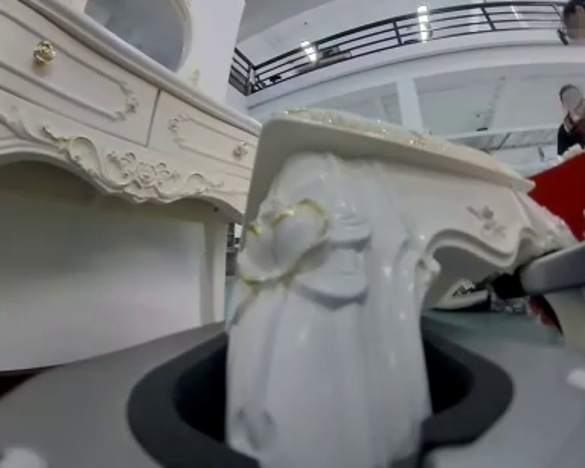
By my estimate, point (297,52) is 321 centimeters from the camera.
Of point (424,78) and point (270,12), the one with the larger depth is point (270,12).
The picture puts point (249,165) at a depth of 53 centimeters.
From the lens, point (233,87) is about 313 centimeters away.
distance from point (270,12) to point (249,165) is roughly 519 centimeters
